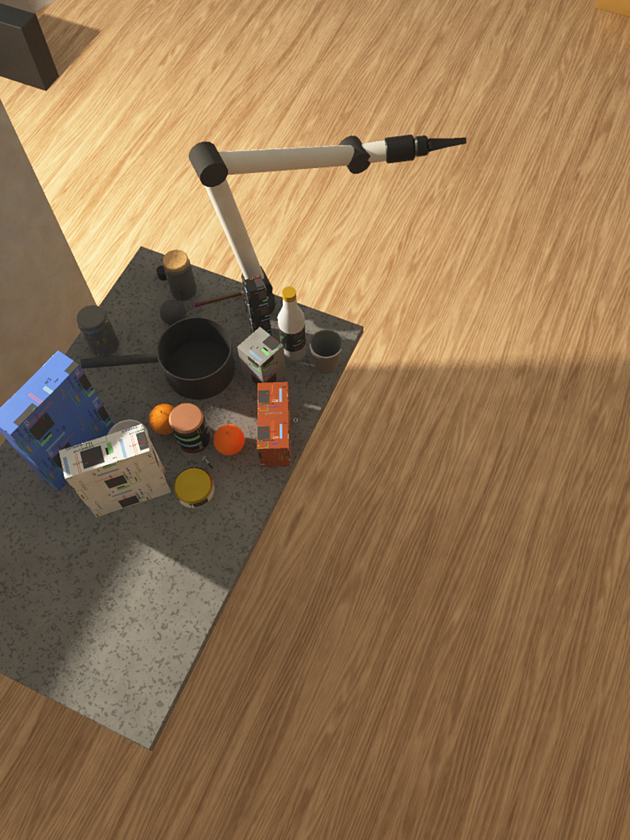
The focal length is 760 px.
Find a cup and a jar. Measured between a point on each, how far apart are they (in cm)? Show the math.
Cup: at (326, 348), depth ≈ 179.0 cm
Jar: at (98, 330), depth ≈ 173.0 cm
Gap across the image ≈ 52.3 cm
Depth gap = 179.0 - 173.0 = 6.0 cm
Straight-line distance = √(gap across the image² + depth gap²) = √(52.3² + 6.0²) = 52.6 cm
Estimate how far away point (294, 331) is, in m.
1.700
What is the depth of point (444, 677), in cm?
230.8
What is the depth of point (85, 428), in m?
1.622
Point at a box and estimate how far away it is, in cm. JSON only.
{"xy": [262, 358], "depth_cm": 166.7}
